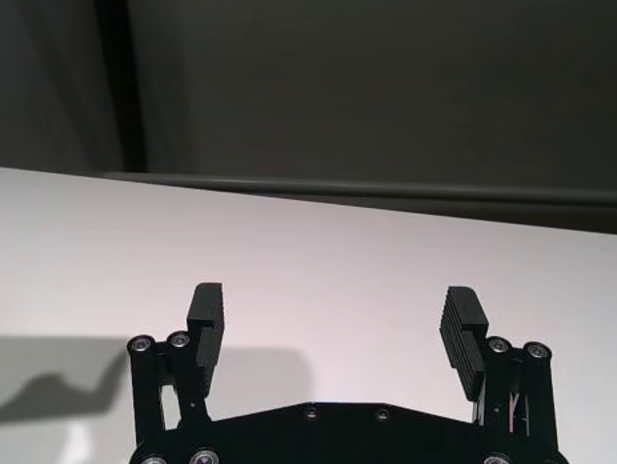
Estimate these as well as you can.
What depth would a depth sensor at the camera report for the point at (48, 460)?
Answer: 9.7 in.
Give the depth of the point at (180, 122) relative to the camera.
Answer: 37.5 in.
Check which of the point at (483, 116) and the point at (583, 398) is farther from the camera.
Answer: The point at (483, 116).
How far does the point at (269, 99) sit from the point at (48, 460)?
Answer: 29.5 in.
